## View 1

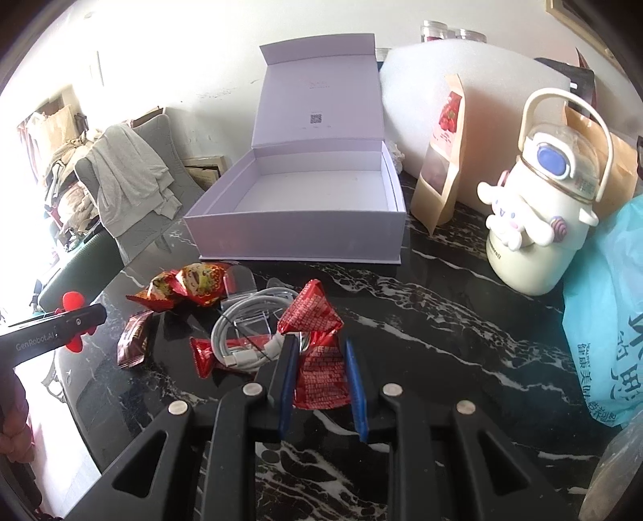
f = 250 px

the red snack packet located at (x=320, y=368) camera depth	11 cm
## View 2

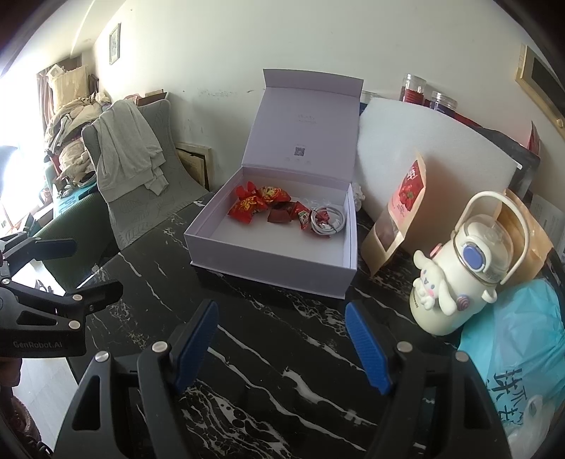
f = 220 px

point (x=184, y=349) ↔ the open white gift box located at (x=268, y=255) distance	18 cm
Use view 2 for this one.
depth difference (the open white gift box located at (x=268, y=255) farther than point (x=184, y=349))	18 cm
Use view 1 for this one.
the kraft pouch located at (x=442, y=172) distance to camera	21 cm
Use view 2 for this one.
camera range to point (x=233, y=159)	86 cm
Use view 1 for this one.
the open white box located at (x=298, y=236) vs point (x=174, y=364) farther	the open white box located at (x=298, y=236)
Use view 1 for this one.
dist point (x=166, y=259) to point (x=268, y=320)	18 cm
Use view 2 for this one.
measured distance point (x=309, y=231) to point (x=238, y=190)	15 cm
